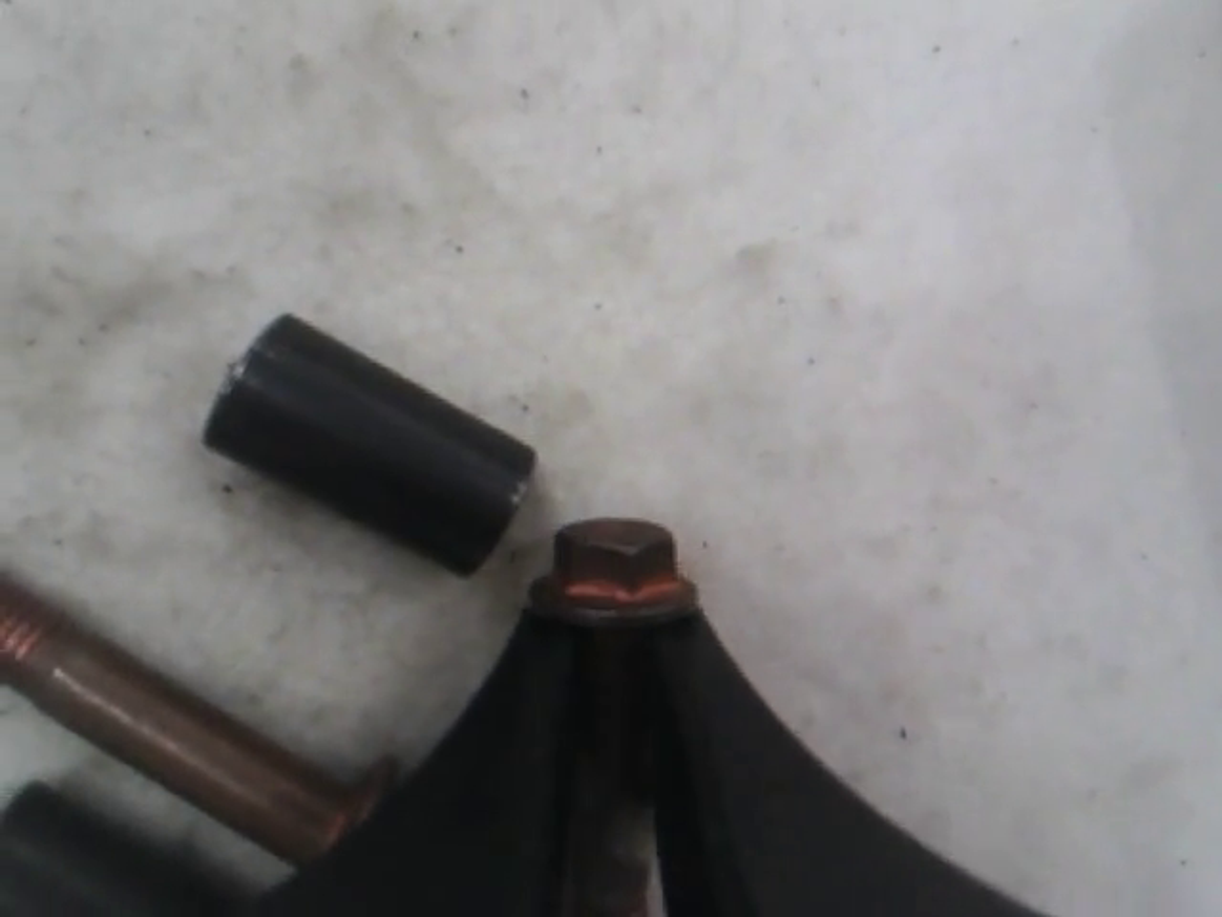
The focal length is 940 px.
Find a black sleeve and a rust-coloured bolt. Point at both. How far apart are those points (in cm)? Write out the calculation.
Black sleeve: pixel (367, 469), depth ~ 10.1 cm
Rust-coloured bolt: pixel (611, 566), depth ~ 10.5 cm
Gap across the image ~ 2.8 cm
Depth gap = 10.5 - 10.1 = 0.4 cm
Total distance = sqrt(gap across the image**2 + depth gap**2) = sqrt(2.8**2 + 0.4**2) = 2.8 cm
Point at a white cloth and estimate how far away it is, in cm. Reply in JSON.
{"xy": [917, 251], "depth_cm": 13.1}
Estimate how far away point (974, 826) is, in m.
0.135
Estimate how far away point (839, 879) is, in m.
0.064
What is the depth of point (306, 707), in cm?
11.6
